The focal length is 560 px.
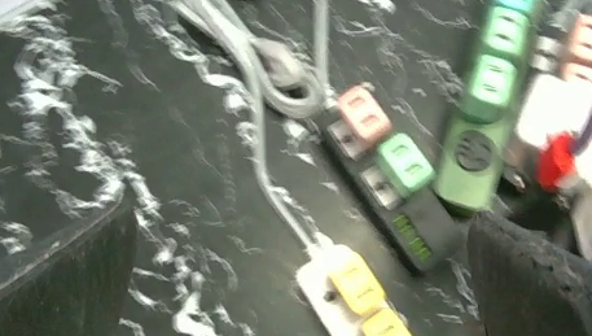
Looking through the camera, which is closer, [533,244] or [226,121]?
[533,244]

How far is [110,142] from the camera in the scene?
51.8 cm

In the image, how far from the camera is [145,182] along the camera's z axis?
50.6 centimetres

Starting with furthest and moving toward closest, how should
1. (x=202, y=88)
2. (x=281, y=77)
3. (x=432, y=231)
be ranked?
(x=202, y=88), (x=281, y=77), (x=432, y=231)

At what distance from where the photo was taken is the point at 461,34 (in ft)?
1.750

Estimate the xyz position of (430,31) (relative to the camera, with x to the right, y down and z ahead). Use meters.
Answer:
(0.131, -0.132, 0.536)

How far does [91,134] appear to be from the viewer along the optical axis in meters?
0.521

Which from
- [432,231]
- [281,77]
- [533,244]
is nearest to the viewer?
[533,244]

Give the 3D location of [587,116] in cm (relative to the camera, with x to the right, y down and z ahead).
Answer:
(12.6, -2.2, 23.8)

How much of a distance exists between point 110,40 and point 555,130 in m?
0.437

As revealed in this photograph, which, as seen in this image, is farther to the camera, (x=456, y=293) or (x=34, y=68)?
(x=34, y=68)

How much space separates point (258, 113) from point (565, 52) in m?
0.268

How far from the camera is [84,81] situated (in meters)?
0.536

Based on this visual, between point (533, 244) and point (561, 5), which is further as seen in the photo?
point (561, 5)

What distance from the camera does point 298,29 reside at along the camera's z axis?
0.542m

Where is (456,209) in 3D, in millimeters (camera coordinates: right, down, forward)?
(136, 35, 471)

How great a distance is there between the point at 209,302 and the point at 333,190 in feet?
0.470

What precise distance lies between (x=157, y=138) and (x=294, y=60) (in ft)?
0.480

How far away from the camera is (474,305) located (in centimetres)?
46.7

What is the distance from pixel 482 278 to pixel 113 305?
90 millimetres

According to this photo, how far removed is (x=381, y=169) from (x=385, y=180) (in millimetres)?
11

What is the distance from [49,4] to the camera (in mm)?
561

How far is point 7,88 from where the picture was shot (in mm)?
537
